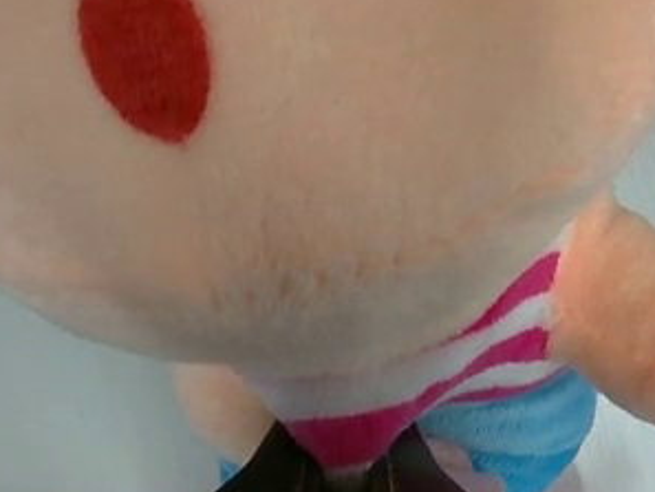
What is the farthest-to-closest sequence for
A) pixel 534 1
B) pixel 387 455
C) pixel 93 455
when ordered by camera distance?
pixel 93 455
pixel 387 455
pixel 534 1

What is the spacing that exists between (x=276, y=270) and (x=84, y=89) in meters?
0.022

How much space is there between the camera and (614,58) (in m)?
0.072

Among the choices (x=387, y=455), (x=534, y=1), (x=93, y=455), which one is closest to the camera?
(x=534, y=1)

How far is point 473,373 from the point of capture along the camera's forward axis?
0.120m

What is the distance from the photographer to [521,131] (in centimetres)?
7.3

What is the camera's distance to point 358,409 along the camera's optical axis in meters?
0.103

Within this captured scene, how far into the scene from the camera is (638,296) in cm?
11.9

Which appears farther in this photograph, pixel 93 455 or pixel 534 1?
pixel 93 455

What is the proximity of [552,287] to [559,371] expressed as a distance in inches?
0.75

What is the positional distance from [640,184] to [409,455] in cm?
35.2

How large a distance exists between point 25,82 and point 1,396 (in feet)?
1.289

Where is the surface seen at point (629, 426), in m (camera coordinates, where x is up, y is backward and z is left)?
(-0.091, -0.423, -0.151)

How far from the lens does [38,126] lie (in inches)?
2.92

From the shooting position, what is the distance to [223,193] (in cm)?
7.5

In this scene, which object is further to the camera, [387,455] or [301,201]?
[387,455]

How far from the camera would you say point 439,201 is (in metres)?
0.075

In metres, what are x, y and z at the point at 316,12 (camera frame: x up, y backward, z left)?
(0.019, -0.070, 0.001)

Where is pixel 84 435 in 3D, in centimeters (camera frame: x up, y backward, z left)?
(-9.5, -42.9, 12.2)

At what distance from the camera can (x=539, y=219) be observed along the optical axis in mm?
78

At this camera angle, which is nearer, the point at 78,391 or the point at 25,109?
the point at 25,109

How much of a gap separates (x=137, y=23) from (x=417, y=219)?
0.093 ft

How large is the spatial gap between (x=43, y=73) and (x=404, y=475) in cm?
6.0
